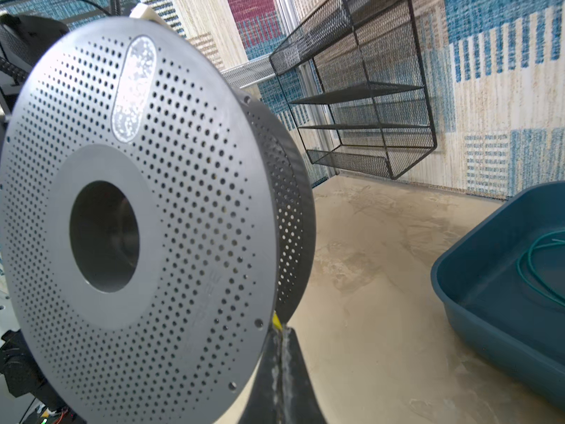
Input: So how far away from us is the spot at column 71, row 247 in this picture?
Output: 11.8 cm
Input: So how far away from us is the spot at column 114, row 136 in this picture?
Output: 10.3 cm
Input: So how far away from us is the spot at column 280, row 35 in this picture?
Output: 71.8 cm
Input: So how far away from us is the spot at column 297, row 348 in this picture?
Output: 8.2 cm
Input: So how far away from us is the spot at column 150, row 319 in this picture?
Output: 10.5 cm
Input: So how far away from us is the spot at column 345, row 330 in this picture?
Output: 32.0 cm
